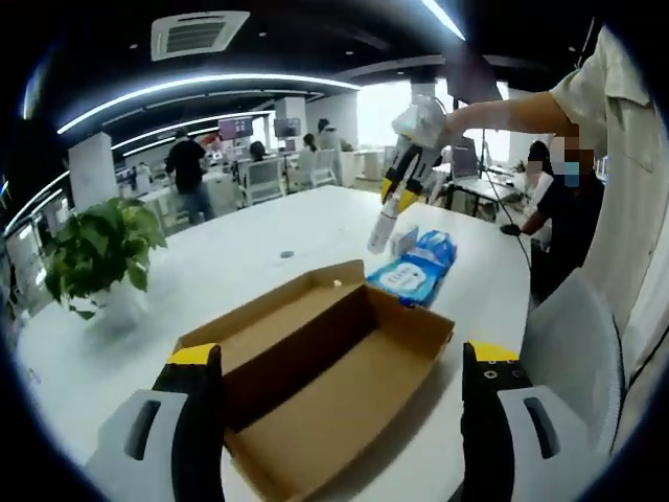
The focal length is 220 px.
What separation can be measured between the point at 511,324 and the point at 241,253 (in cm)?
71.8

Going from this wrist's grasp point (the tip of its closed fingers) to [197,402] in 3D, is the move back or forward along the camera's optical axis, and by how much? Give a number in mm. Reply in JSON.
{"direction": "back", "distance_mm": 73}

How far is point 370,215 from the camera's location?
2.784 ft

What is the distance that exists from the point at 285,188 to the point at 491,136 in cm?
407.3

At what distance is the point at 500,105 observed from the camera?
260mm

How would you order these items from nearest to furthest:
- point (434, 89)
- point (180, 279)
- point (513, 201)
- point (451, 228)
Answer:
point (180, 279), point (451, 228), point (513, 201), point (434, 89)

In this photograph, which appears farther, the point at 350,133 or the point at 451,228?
the point at 350,133

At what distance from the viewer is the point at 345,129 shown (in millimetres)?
5455

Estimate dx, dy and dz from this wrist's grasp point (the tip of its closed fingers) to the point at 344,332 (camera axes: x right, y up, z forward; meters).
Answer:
(0.005, -0.076, 0.199)

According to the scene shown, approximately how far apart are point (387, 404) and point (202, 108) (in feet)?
21.577

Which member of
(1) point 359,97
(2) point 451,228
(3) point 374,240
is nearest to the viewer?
(3) point 374,240

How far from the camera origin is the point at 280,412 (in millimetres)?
225

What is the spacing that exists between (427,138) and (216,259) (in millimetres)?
624

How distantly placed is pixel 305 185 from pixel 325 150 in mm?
629

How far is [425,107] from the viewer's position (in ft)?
0.841

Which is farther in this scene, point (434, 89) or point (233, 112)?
point (233, 112)

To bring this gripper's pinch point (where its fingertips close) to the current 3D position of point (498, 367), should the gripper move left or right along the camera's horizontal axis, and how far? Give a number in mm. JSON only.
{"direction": "right", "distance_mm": 72}

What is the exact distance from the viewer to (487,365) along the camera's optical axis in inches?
2.88

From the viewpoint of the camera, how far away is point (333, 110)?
17.817ft

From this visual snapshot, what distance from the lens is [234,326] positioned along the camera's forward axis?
1.112ft

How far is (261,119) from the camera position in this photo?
212.24 inches

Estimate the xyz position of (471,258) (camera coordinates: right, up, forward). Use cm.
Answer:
(36.3, -2.6, 54.5)

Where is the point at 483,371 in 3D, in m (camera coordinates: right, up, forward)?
(0.061, -0.053, 0.070)

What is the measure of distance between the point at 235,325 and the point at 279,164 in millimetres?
2522

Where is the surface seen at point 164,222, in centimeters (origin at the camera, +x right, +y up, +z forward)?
(-248.5, 37.9, 232.5)

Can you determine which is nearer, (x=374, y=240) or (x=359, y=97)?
(x=374, y=240)

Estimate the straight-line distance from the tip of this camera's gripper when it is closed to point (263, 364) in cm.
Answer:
16.3
